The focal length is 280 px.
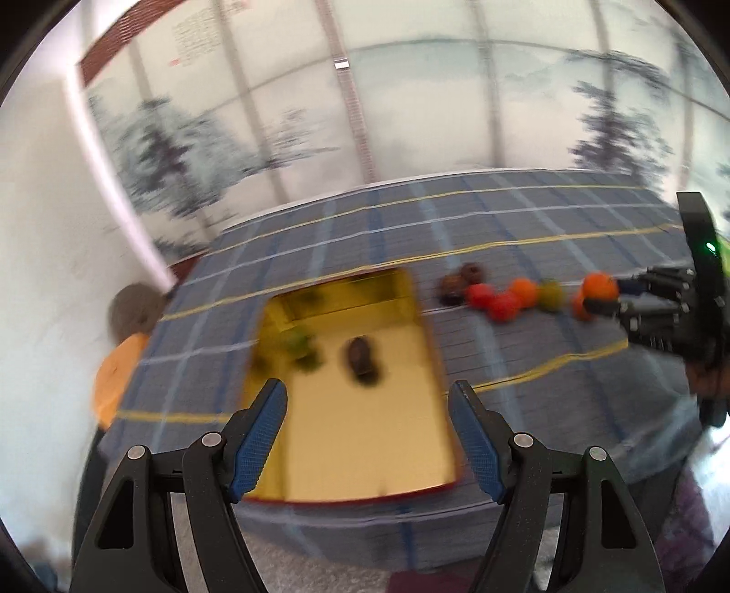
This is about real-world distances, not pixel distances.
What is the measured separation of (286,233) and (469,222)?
1.206ft

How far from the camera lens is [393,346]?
298mm

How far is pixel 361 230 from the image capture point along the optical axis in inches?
19.56

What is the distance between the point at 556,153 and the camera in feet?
2.482

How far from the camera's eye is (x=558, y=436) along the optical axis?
0.183 m

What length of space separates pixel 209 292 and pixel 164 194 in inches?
46.48

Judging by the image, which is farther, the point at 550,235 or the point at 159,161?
the point at 159,161

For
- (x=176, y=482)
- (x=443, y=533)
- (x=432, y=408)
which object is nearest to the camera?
(x=176, y=482)

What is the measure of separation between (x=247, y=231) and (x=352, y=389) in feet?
1.746

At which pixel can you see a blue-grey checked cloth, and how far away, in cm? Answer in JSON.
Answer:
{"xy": [525, 219], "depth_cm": 42.0}

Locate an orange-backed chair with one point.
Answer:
[119, 365]

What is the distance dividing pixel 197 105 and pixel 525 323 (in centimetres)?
143.4

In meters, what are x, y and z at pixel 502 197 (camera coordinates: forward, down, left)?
(0.494, -0.228, -0.279)

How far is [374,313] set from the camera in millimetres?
338

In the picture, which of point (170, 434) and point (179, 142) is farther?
point (179, 142)

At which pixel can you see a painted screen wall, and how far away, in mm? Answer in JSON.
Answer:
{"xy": [411, 114], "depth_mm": 788}

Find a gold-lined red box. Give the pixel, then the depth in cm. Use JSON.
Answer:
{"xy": [361, 434], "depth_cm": 23.7}

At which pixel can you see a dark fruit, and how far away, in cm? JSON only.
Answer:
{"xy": [362, 358], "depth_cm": 26.4}

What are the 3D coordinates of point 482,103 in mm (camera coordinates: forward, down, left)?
(724, -718, -406)

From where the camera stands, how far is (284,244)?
53.0 cm

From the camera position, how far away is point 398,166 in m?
0.931

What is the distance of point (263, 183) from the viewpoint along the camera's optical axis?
1155 millimetres
